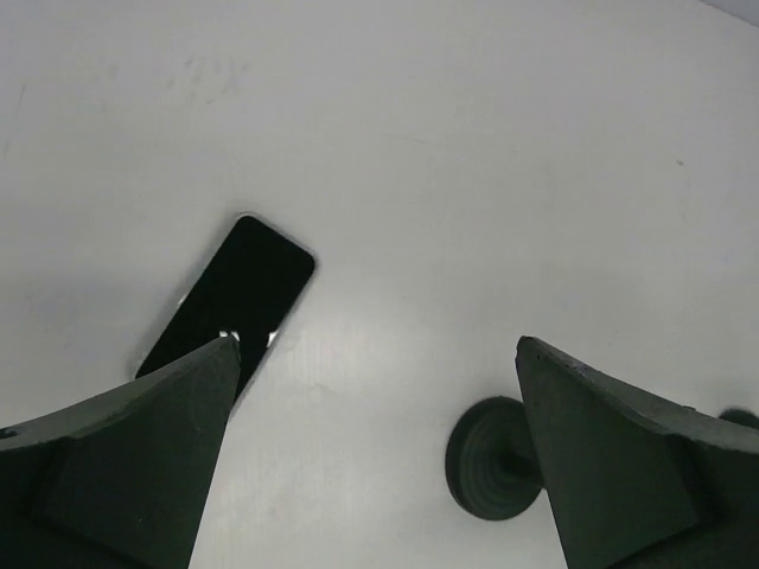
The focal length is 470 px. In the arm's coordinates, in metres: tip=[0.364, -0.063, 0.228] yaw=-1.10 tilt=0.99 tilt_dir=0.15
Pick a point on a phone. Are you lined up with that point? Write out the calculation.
Phone: pixel (231, 302)
Spot straight below the gripper: (252, 323)
Offset right in the picture ≈ -0.015 m
Offset up in the picture ≈ 0.017 m
Picture right, in the arm's axes = (cos(yaw), sin(yaw)) = (cos(-1.10), sin(-1.10)) = (0.454, -0.891)
Picture up, in the arm's axes = (-sin(yaw), cos(yaw)) = (0.891, 0.454)
Move = offset right × picture right + offset up × picture up = -0.015 × (0.454, -0.891) + 0.017 × (0.891, 0.454) = (0.008, 0.021) m
Target = tip + move = (0.364, -0.063) + (0.008, 0.021) = (0.372, -0.042) m
Length of the move = √(0.008² + 0.021²) = 0.022 m
Lined up (within 0.02 m)? 0.022 ≥ 0.02, so no
